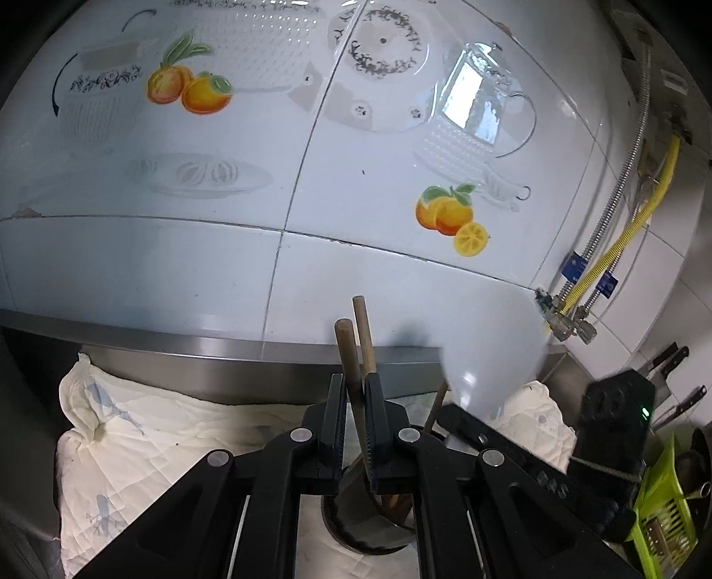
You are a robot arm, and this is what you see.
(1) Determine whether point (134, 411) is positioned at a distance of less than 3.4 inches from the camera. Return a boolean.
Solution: false
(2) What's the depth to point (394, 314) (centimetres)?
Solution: 28.2 centimetres
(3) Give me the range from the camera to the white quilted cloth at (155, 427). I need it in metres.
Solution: 0.212 metres
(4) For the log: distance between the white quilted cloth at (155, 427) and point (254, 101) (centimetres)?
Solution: 30.7 centimetres
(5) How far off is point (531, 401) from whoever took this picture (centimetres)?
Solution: 45.2 centimetres
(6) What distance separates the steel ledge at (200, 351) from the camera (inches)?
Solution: 8.3 inches
